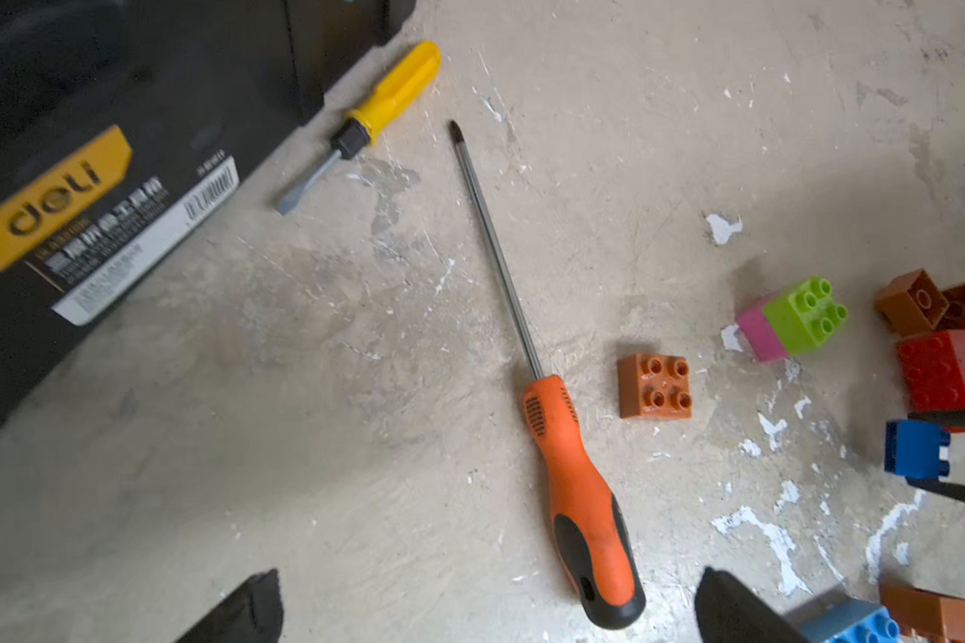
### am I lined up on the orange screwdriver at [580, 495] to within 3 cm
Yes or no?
no

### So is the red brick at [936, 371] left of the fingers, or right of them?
right

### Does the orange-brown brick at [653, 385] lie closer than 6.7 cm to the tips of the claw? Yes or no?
no

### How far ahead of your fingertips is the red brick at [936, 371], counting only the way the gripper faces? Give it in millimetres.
199 mm

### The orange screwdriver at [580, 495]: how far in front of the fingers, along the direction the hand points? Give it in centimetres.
8.9 cm

